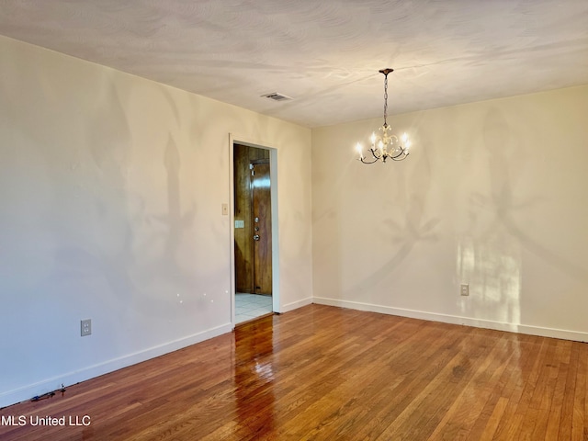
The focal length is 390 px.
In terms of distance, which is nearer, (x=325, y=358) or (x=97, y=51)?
(x=97, y=51)

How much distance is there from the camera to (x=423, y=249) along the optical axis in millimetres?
4590

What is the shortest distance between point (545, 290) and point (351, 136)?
2819mm

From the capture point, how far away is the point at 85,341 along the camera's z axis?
2967mm

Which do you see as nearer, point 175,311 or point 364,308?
point 175,311

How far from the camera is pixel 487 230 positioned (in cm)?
419

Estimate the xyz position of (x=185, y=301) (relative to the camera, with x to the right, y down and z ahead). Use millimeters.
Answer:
(-1054, 787, 3742)

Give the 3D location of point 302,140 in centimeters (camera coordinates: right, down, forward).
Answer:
(12, -111, 534)

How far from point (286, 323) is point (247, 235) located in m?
2.14

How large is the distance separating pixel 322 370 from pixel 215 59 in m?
2.58

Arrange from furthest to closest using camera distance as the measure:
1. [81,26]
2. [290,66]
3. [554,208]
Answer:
[554,208], [290,66], [81,26]

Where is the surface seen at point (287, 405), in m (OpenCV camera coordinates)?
(-0.05, 1.21, 2.53)

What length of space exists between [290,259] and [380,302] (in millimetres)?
1281

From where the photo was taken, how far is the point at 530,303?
3.96 metres

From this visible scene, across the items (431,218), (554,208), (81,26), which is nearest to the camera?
(81,26)

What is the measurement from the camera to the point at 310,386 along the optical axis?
2.81 meters

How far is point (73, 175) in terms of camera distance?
2.91m

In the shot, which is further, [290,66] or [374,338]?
[374,338]

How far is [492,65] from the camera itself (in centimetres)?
313

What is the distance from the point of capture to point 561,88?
3771 millimetres

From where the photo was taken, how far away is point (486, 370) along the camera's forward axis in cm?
306

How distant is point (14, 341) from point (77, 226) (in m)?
0.87

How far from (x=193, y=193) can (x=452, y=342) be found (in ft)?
9.59
